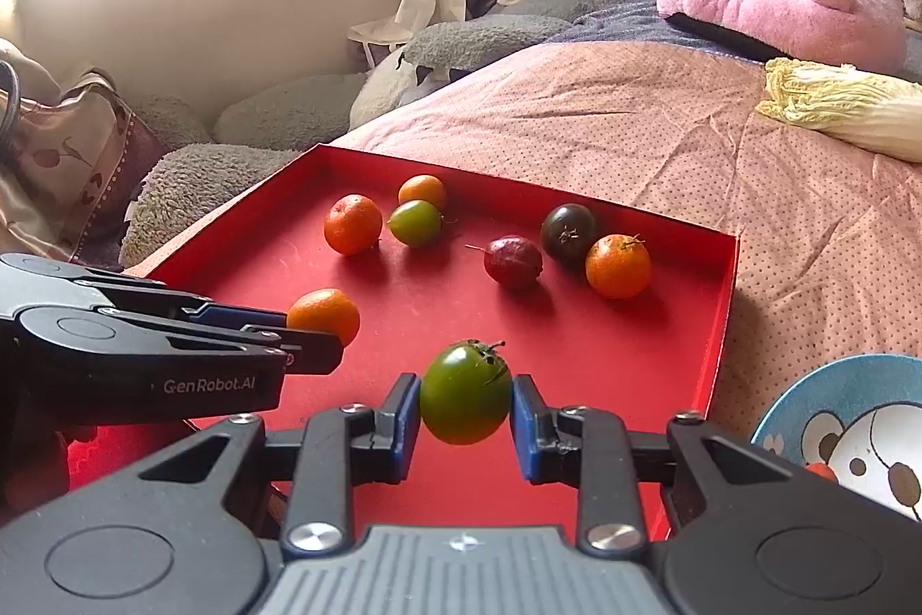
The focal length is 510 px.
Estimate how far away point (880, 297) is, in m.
0.246
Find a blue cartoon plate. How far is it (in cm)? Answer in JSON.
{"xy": [873, 385], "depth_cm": 19.8}
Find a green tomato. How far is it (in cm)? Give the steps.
Position in the image: (465, 392)
Edges: (465, 340), (465, 445)
Size in pixels = 445 − 340 = 105 px
True size ≈ 2.9 cm
Distance = focal length × true size ÷ size in pixels = 510 × 2.9 ÷ 105 = 14.1 cm
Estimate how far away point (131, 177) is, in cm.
76.7
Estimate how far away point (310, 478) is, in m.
0.071
